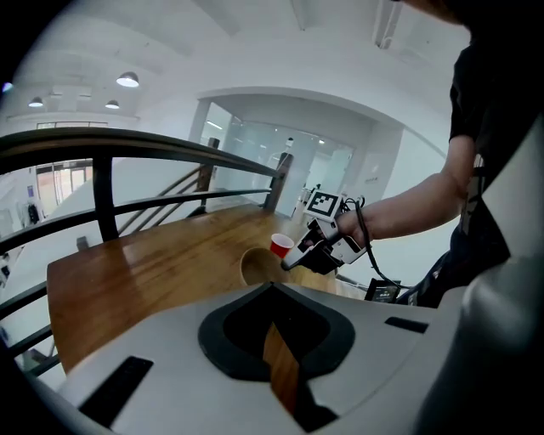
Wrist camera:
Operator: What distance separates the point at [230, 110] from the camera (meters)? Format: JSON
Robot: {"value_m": 2.83}
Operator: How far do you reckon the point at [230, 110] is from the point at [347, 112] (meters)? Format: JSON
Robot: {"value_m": 3.01}
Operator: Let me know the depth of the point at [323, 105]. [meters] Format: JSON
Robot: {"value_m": 2.34}
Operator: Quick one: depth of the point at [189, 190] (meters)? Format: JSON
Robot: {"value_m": 1.97}
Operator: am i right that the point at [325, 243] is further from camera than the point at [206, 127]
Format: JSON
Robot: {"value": false}
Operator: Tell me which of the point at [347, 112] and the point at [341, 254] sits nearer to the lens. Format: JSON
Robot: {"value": "point at [341, 254]"}
